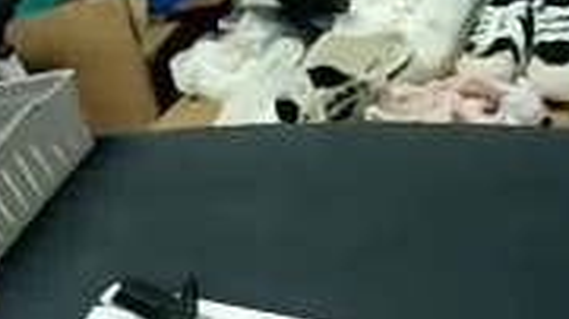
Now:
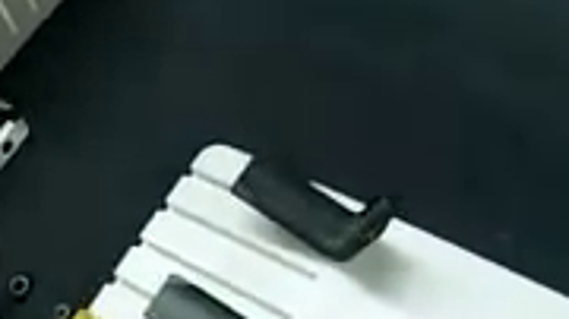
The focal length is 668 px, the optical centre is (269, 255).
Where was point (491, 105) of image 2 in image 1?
[299, 222]
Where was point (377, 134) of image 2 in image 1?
[220, 258]
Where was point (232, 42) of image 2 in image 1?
[136, 222]
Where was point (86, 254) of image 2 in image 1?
out of view
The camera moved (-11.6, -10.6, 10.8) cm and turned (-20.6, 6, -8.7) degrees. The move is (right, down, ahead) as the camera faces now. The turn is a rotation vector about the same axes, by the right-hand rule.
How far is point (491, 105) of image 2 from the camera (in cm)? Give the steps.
In image 1: (299, 222)
Lens distortion: too large to triangulate
Depth by eye ≈ 30.2 cm
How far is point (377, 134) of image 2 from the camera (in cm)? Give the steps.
In image 1: (220, 258)
Lens distortion: small
With the camera's turn undone = (220, 258) rotated by (20.6, -6, 8.7) degrees = (162, -8)
Disparity in x = 162 − 377 = -215 px
Pixels from centre = 162 − 269 = -107 px
Depth = (focal length × move right − pixels from centre × move ahead) ÷ disparity = (668 × (-11.6) − (-107) × 10.8) ÷ (-215) = (-7748.8 − (-1155.6)) ÷ (-215) = -6593.2 ÷ (-215) = 30.7 cm
